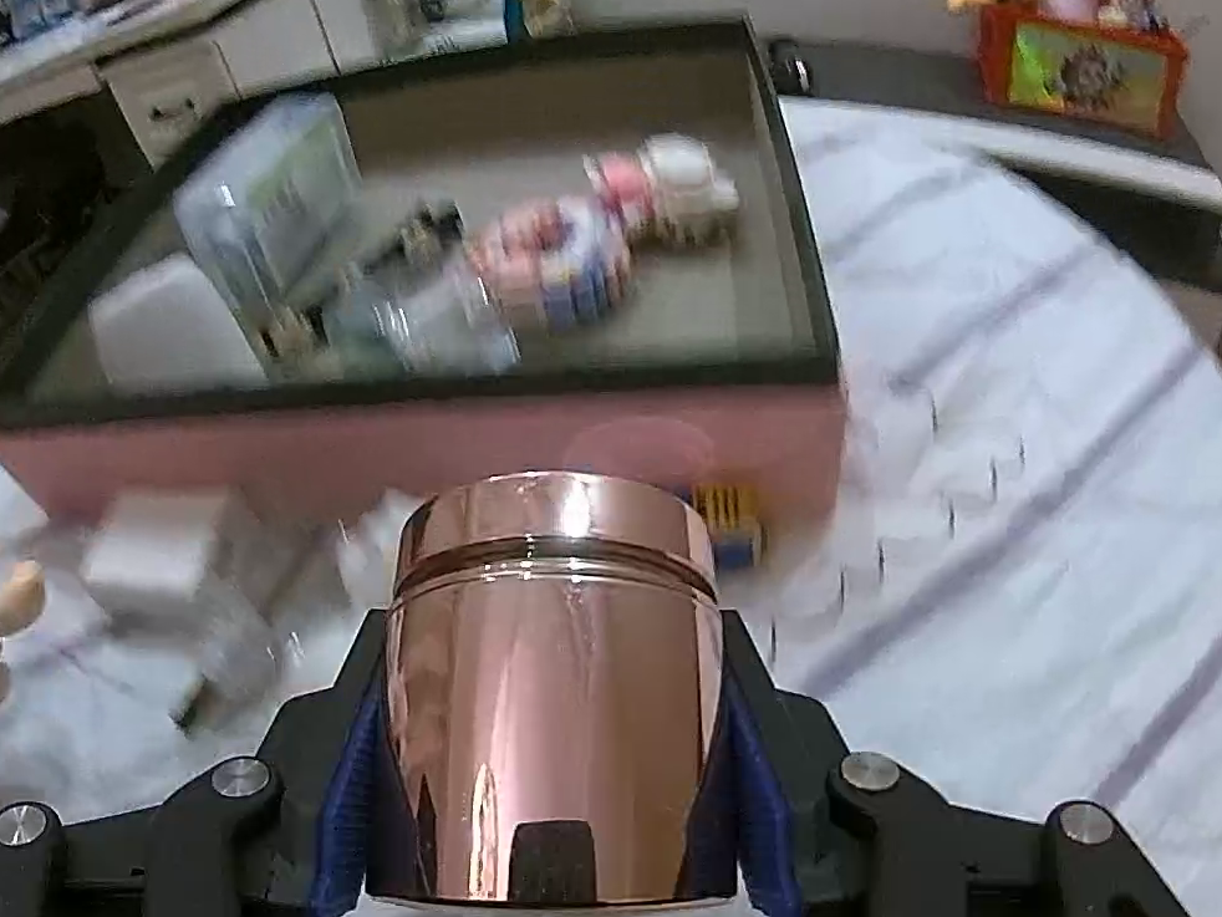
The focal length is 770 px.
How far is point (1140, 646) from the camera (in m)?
0.143
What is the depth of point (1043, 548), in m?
0.169
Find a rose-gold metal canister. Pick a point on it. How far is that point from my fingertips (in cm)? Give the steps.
Where the fingertips would meet: at (554, 652), depth: about 12.9 cm
Rose-gold metal canister: at (551, 656), depth: about 8.7 cm
Ahead = object depth - fingertip depth = 8.7 - 12.9 = -4.2 cm
Right of the fingertips: about -0.1 cm
Down from the fingertips: about -1.2 cm
Total distance = sqrt(ahead^2 + right^2 + down^2) = sqrt((-4.2)^2 + (-0.1)^2 + (-1.2)^2) = 4.4 cm
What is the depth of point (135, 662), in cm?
20.1
